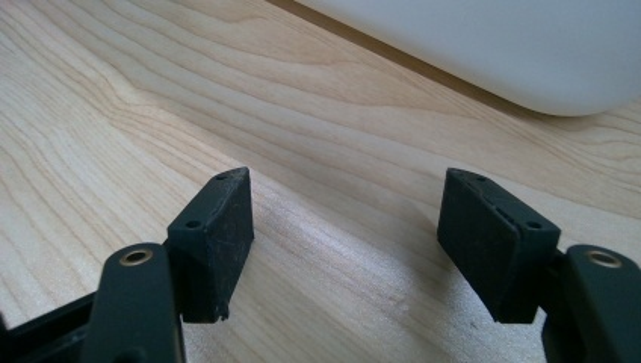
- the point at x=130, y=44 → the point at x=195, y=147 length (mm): 70
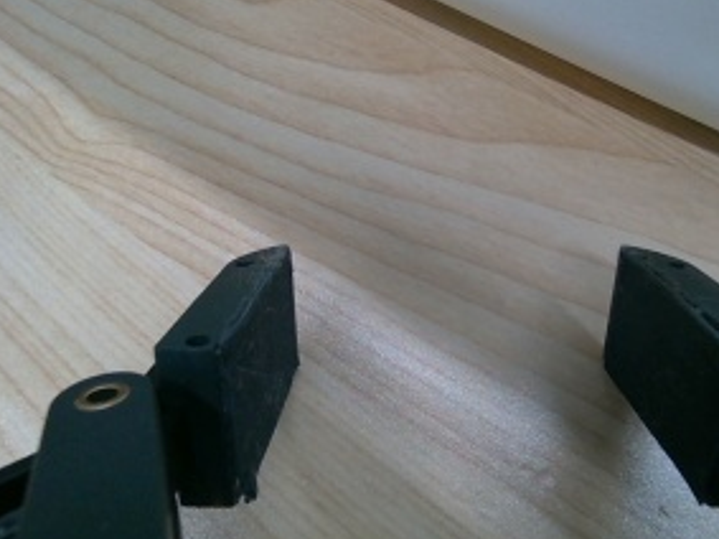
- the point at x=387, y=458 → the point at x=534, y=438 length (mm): 27
